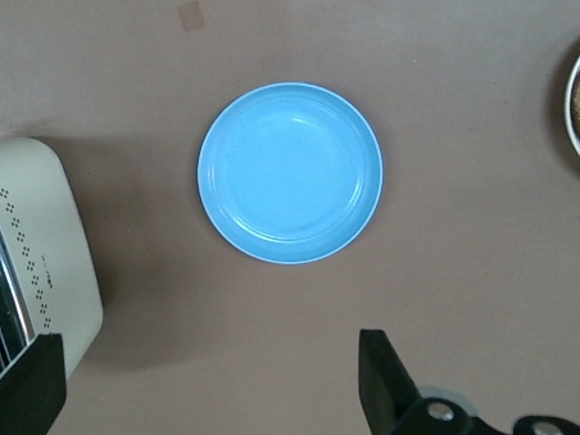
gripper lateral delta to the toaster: 17.7 cm to the left
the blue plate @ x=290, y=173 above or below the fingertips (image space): above
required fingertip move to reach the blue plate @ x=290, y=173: 5.8 cm to the right, 0.7 cm up and 38.7 cm forward
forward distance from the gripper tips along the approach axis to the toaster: 24.9 cm
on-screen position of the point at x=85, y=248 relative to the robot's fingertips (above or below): above
